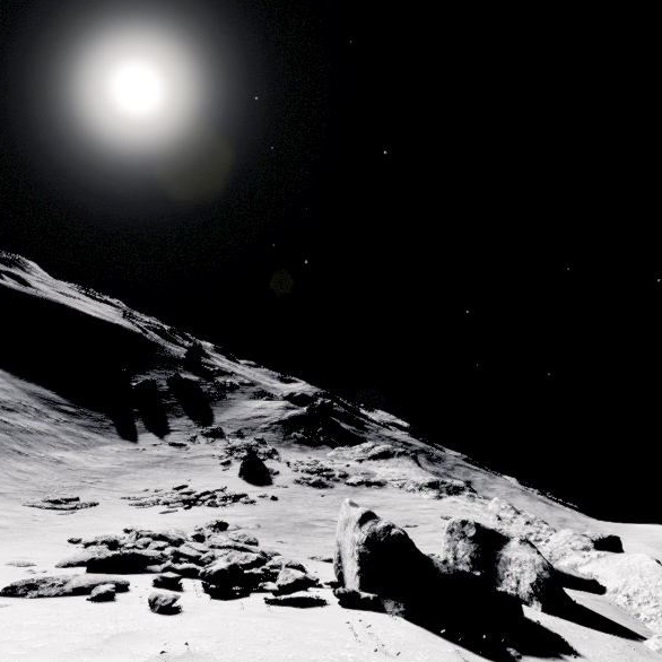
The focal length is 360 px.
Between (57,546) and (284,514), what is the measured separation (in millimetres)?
10497

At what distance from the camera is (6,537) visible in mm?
14228

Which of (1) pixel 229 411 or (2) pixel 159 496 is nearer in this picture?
(2) pixel 159 496

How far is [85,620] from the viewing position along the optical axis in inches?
201

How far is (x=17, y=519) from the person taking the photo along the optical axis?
17.1m

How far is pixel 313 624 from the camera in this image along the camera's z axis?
17.8ft

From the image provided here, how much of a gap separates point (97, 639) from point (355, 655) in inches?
128

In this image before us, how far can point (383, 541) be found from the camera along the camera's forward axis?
280 inches

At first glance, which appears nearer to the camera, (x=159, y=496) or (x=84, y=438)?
(x=159, y=496)

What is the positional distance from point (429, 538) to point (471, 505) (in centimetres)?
959

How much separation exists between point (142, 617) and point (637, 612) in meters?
13.9

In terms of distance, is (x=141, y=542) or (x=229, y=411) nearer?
(x=141, y=542)

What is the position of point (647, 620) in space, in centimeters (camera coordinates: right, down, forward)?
(904, 838, 1048)

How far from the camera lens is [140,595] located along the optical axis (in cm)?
680

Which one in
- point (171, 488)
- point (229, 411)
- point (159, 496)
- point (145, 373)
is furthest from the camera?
point (145, 373)

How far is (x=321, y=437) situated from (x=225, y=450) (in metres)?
12.3

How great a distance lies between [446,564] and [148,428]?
141 ft

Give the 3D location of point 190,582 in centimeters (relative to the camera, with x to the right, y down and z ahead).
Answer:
(-332, 600, 830)

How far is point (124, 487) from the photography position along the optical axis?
25563 millimetres

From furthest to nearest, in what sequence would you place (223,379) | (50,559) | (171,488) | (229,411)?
(223,379), (229,411), (171,488), (50,559)

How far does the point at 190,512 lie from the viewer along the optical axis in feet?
64.5

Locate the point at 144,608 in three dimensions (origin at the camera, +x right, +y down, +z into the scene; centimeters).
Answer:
(-317, 475, 593)

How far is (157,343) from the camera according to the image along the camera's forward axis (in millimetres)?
78486
